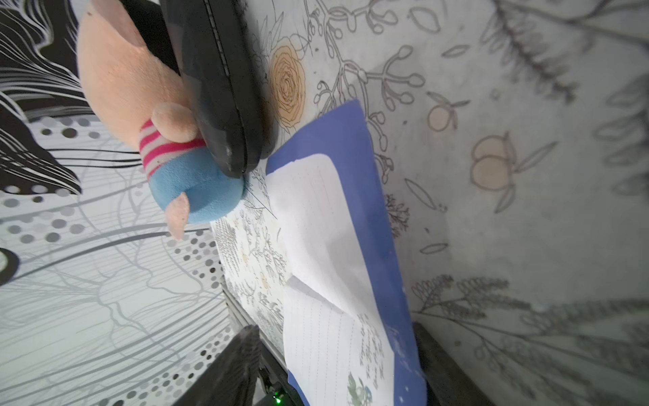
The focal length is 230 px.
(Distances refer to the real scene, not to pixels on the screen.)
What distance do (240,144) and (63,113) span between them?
0.43 metres

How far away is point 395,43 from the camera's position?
6.9 cm

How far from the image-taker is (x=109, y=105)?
171 millimetres

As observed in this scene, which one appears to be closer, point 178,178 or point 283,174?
point 283,174

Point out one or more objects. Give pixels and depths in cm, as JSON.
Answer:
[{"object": "black case", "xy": [218, 88], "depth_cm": 12.4}]

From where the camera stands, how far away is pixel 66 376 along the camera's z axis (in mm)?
363

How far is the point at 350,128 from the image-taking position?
90mm

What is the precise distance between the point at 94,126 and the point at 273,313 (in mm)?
412

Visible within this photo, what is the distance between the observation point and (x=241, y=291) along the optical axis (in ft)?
1.14

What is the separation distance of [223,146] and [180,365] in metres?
0.53

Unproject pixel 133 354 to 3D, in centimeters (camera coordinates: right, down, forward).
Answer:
(-35.4, 25.4, 41.3)

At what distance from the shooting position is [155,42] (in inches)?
6.46

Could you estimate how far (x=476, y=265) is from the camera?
67 mm

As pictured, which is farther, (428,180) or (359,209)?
(359,209)

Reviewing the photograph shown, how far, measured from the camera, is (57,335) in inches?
13.96

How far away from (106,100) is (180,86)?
0.172 ft

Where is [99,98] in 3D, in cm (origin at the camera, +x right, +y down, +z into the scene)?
(-17.1, -7.4, 17.0)
